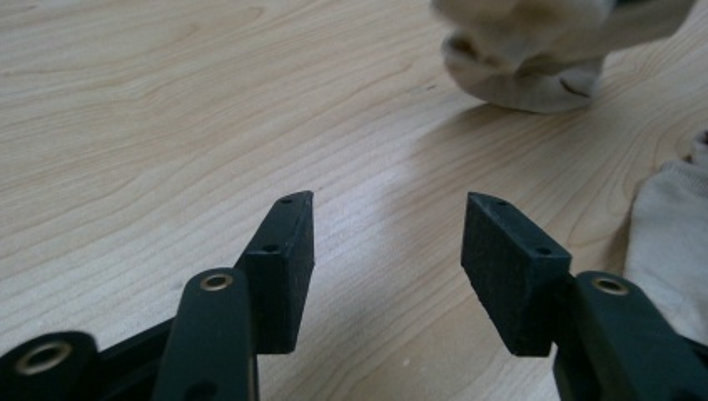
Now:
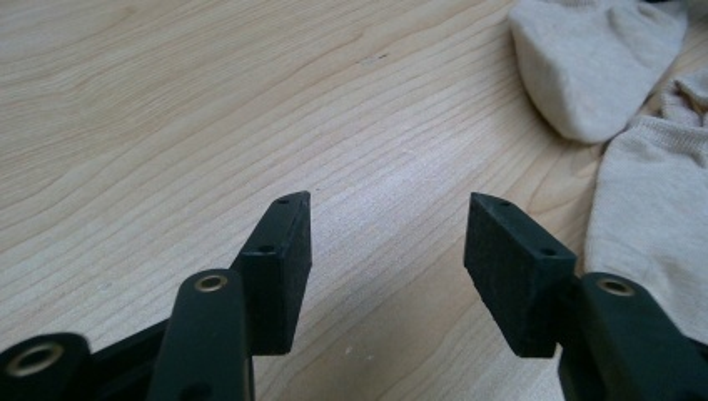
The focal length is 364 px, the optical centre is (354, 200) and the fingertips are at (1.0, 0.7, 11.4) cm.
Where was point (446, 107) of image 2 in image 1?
[491, 140]
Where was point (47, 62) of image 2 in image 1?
[119, 70]
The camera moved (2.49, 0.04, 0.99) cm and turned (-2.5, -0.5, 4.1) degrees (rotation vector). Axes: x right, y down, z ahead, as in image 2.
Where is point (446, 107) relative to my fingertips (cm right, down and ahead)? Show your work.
Match in image 1: (491, 140)
Lens distortion: small
Without the rotation = (491, 140) rotated by (2.5, 0.5, -4.1) degrees = (491, 113)
Disparity in x = 491 - 446 = 45 px
Pixels from centre = 491 - 354 = 137 px
Depth = (focal length · move right - pixels from centre · move ahead) / disparity = (364 · 2.49 - 137 · 0.99) / 45 = (906.36 - 135.63) / 45 = 770.73 / 45 = 17.1 cm
Right of the camera = (x - centre x) · depth / focal length = (446 - 354) · 17.1 / 364 = 4.3 cm
Down from the camera = (y - centre y) · depth / focal length = (107 - 200) · 17.1 / 364 = -4.4 cm
Offset = (right, down, depth) - fingertips = (4.3, -4.4, 17.1) - (1.0, 0.7, 11.4) = (3.3, -5.1, 5.7) cm
Between the fingers? no
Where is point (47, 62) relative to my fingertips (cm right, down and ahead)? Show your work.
Match in image 1: (119, 70)
Lens distortion: small
Without the rotation = (119, 70) rotated by (2.5, 0.5, -4.1) degrees = (111, 70)
Disparity in x = 111 - 47 = 64 px
Pixels from centre = 111 - 354 = -243 px
Depth = (focal length · move right - pixels from centre · move ahead) / disparity = (364 · 2.49 - (-243) · 0.99) / 64 = (906.36 - (-240.57)) / 64 = 1146.93 / 64 = 17.9 cm
Right of the camera = (x - centre x) · depth / focal length = (47 - 354) · 17.9 / 364 = -15.1 cm
Down from the camera = (y - centre y) · depth / focal length = (62 - 200) · 17.9 / 364 = -6.8 cm
Offset = (right, down, depth) - fingertips = (-15.1, -6.8, 17.9) - (1.0, 0.7, 11.4) = (-16.1, -7.5, 6.5) cm
Between the fingers? no
